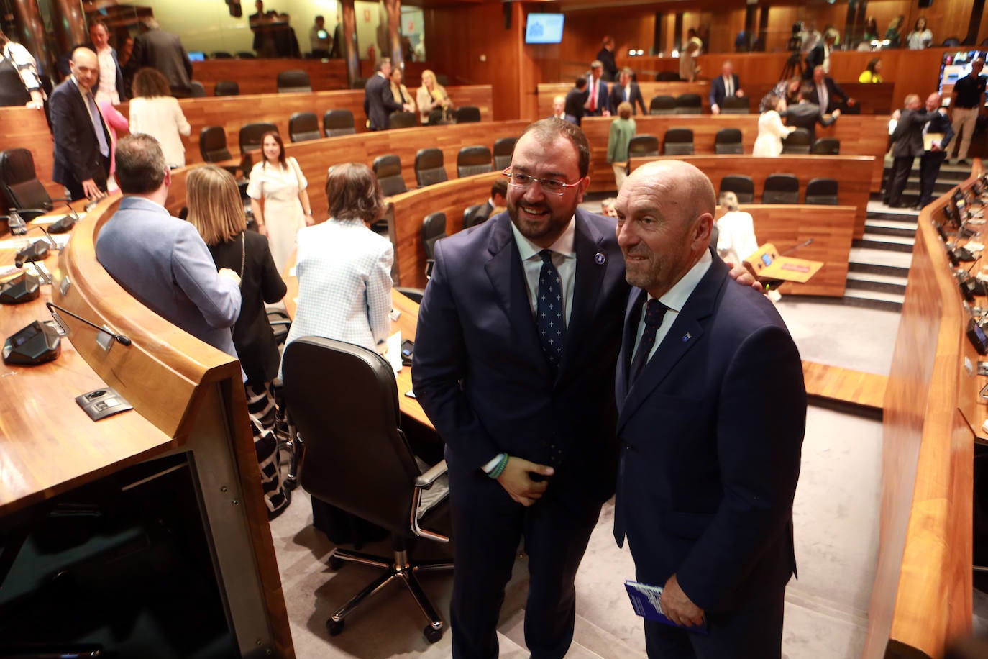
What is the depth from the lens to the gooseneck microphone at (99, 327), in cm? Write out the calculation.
Opposite edges: (47, 307), (132, 342)
Physical size across the view: about 20.8 cm
Size in the image = sqrt((132 - 47)^2 + (342 - 307)^2) = 92 px
Focal length: about 670 px
Distance from the camera = focal length * physical size / size in the image = 670 * 20.8 / 92 = 151.5 cm
